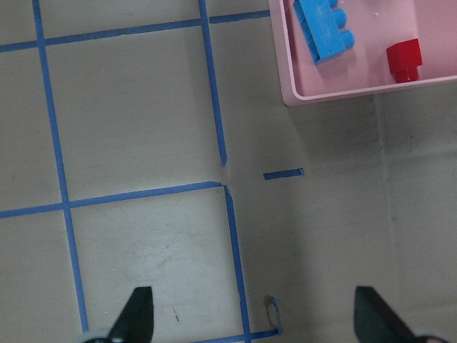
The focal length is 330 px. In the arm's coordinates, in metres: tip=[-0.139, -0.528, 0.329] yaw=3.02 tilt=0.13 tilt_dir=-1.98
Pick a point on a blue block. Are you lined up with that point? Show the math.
Blue block: at (325, 29)
Where the gripper would land: (232, 212)
Error right in the picture ≈ 0.132 m
Error up in the picture ≈ 0.256 m
Picture right, in the arm's axes = (cos(yaw), sin(yaw)) = (cos(3.02), sin(3.02)) = (-0.993, 0.121)
Picture up, in the arm's axes = (-sin(yaw), cos(yaw)) = (-0.121, -0.993)
Move = error right × picture right + error up × picture up = 0.132 × (-0.993, 0.121) + 0.256 × (-0.121, -0.993) = (-0.162, -0.238) m
Target = tip + move = (-0.139, -0.528) + (-0.162, -0.238) = (-0.301, -0.766) m
Distance to move = √((-0.162)² + (-0.238)²) = 0.288 m
Lined up (within 0.02 m)? 0.288 ≥ 0.02, so no
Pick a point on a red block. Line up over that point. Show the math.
Red block: at (405, 59)
Where the gripper would land: (232, 212)
Error right in the picture ≈ 0.246 m
Error up in the picture ≈ 0.214 m
Picture right, in the arm's axes = (cos(yaw), sin(yaw)) = (cos(3.02), sin(3.02)) = (-0.993, 0.121)
Picture up, in the arm's axes = (-sin(yaw), cos(yaw)) = (-0.121, -0.993)
Move = error right × picture right + error up × picture up = 0.246 × (-0.993, 0.121) + 0.214 × (-0.121, -0.993) = (-0.270, -0.183) m
Target = tip + move = (-0.139, -0.528) + (-0.270, -0.183) = (-0.409, -0.711) m
Distance to move = √((-0.270)² + (-0.183)²) = 0.326 m
Lined up to begin with (within 0.02 m)? 0.326 ≥ 0.02, so no
